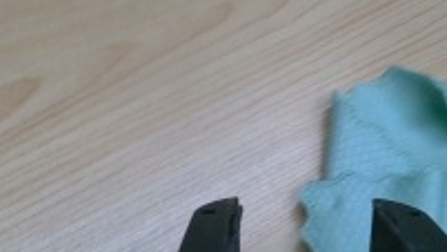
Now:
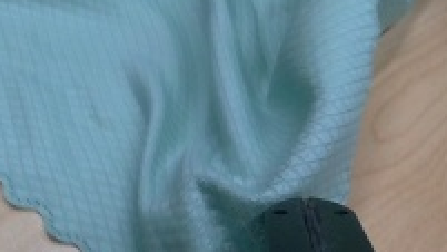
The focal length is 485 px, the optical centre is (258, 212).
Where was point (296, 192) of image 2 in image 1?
out of view
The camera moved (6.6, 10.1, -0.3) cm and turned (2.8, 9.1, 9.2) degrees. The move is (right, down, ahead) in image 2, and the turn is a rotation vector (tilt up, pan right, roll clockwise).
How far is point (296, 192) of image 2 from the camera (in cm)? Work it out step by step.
In image 1: out of view, so can't triangulate
Depth ≈ 10.5 cm
